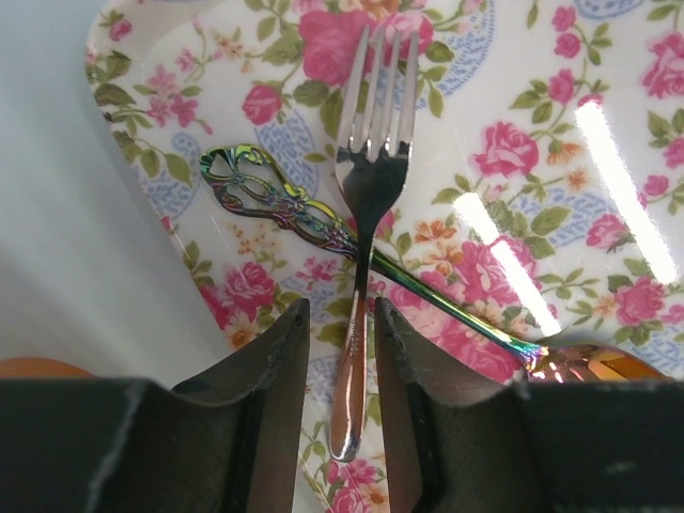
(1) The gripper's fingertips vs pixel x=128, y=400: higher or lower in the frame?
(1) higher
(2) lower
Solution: 1
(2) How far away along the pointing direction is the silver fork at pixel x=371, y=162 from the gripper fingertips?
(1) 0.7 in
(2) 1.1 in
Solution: 2
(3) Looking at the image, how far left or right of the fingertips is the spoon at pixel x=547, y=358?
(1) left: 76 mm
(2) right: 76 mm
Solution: 2
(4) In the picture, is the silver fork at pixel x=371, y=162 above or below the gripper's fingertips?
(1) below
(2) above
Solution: 2
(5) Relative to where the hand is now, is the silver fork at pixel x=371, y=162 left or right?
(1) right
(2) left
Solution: 1
